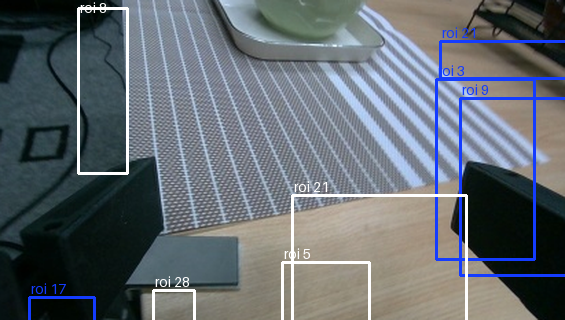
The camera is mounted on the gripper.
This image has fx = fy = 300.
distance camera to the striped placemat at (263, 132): 0.19 m
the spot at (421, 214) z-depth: 0.17 m
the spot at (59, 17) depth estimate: 1.31 m
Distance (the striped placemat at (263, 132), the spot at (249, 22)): 0.15 m
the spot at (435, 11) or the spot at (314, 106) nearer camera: the spot at (314, 106)
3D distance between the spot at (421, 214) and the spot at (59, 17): 1.71 m
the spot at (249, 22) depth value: 0.29 m
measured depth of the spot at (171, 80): 0.20 m
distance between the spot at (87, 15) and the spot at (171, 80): 1.56 m
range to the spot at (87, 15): 1.37 m
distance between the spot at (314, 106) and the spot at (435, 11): 0.40 m
